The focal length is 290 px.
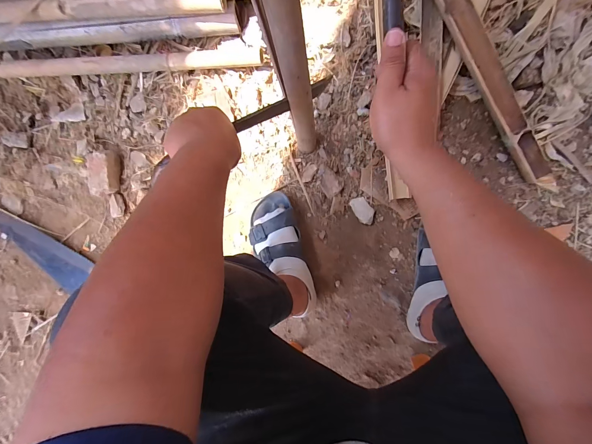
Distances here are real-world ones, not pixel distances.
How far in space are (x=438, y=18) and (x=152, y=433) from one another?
2.402 ft

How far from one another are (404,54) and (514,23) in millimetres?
491

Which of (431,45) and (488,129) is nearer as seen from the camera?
(431,45)

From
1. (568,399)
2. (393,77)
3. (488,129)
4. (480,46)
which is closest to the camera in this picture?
(568,399)

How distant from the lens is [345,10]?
0.620m

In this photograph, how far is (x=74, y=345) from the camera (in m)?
0.174

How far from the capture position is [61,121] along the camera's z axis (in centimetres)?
76.9

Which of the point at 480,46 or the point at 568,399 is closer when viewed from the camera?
the point at 568,399

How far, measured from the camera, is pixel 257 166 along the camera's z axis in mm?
675

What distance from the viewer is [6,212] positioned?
0.772 m

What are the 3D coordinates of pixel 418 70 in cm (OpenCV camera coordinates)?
(11.8, -14.6, 28.1)

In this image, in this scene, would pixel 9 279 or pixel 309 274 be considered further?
pixel 9 279

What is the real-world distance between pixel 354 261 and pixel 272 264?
7.47 inches

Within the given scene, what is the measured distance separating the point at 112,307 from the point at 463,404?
342 millimetres

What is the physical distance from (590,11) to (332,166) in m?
0.556

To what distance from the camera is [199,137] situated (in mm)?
317

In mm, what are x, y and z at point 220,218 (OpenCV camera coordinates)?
(-75, -4, 291)

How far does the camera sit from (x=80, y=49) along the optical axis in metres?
0.751

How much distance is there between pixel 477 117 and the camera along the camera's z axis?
2.081ft

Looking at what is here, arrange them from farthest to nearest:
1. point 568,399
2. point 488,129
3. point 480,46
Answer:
point 488,129 > point 480,46 > point 568,399

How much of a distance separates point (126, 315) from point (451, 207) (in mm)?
265

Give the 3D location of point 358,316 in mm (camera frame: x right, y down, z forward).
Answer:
(141, 214, 662)

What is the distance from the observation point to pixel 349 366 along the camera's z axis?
66.7cm
